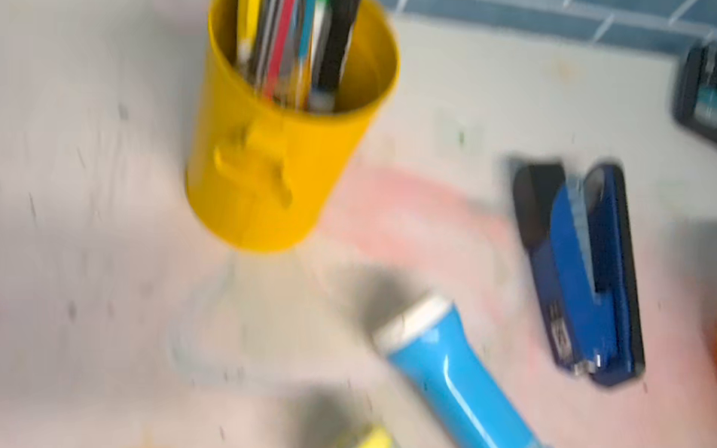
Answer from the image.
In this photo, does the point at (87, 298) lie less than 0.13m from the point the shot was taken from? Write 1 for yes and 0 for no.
0
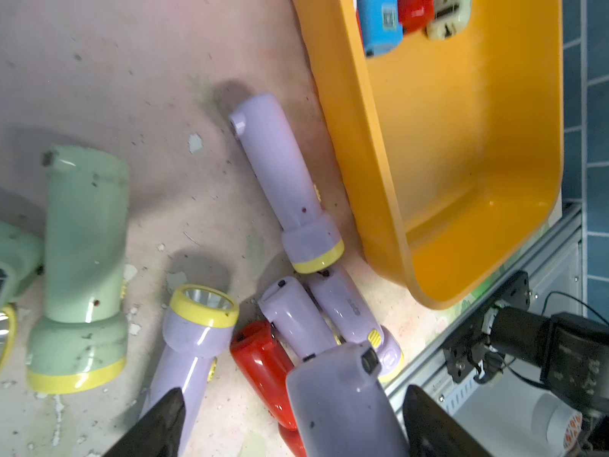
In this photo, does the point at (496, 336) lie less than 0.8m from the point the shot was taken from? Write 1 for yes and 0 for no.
1
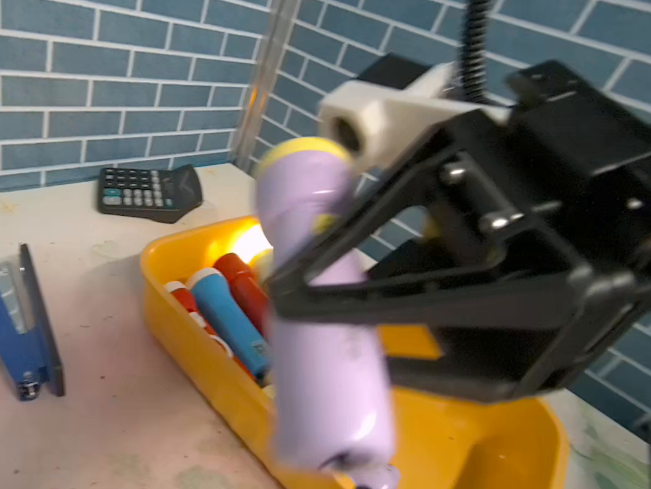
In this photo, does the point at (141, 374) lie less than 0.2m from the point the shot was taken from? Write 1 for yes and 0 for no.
0
